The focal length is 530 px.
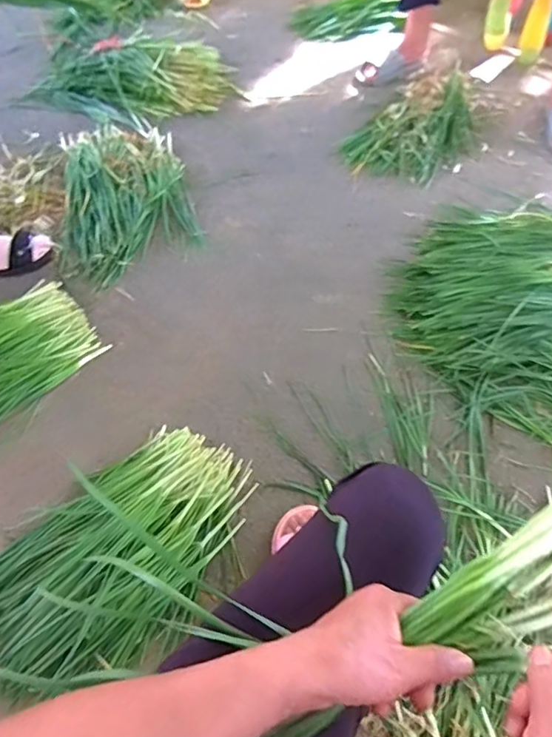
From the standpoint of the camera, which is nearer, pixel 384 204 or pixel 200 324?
pixel 200 324

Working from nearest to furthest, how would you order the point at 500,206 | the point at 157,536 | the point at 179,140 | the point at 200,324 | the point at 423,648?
the point at 423,648, the point at 157,536, the point at 200,324, the point at 500,206, the point at 179,140

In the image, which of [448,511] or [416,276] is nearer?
[448,511]

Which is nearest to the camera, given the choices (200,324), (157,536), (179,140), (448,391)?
(157,536)

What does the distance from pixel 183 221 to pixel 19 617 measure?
2.890 feet

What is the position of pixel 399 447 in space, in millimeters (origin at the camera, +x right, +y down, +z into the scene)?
(221, 140, 944)

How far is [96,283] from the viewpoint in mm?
1177

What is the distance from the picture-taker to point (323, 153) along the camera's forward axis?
1429 millimetres

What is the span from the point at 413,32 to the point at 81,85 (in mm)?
1014

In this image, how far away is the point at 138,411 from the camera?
100.8 centimetres

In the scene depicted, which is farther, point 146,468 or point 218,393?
point 218,393

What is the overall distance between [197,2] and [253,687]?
7.414 feet

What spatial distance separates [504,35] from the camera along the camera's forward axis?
1692mm

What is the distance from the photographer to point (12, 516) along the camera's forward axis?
898 millimetres

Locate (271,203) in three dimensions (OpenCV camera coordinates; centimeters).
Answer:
(-1.0, -40.4, 130.0)

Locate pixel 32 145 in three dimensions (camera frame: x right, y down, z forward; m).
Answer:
(-0.674, -0.619, 1.469)

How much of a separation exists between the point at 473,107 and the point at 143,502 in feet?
4.729

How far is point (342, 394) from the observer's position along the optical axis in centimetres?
100.9

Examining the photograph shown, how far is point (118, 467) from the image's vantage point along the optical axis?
93.1 cm

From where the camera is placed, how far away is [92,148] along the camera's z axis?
1.359 m

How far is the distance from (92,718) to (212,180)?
4.092 ft

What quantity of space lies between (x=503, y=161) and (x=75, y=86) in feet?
4.157

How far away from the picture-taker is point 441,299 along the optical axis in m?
1.098
